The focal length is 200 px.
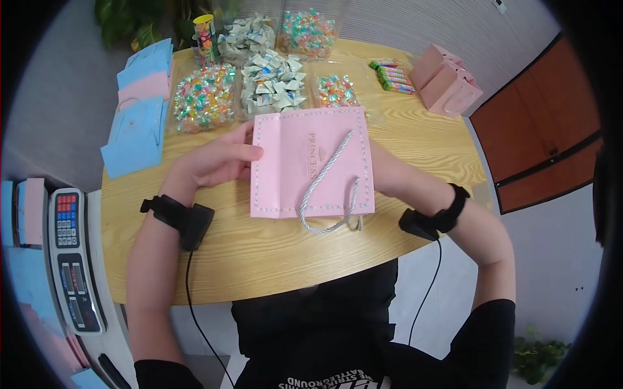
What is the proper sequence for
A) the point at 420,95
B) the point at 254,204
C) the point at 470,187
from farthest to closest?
the point at 420,95, the point at 470,187, the point at 254,204

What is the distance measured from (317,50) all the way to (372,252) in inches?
17.55

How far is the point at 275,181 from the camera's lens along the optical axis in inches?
9.43

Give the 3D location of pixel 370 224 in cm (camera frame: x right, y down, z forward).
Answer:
(11.5, 4.9, 33.1)

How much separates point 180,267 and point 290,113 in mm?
270

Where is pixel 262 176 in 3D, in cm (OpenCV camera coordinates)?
(-5.1, -2.4, 23.9)

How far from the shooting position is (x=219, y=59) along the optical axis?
1.112 ft

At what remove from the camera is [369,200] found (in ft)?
0.689

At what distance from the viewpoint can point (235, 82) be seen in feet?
0.979

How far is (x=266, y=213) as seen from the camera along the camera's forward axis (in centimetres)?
23.3

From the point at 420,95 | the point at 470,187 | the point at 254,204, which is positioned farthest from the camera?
the point at 420,95

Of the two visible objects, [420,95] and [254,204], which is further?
[420,95]

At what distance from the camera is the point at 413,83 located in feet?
1.465

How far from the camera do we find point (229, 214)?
293 mm

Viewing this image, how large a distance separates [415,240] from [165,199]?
42.8 centimetres

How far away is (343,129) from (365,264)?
0.220m

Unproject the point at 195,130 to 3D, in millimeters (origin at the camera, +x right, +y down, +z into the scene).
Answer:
(-189, -115, 298)

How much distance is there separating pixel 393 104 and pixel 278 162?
356 mm

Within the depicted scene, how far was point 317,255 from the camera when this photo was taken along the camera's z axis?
30.0cm

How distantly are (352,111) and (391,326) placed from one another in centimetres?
51.8

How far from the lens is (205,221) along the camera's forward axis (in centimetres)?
25.5
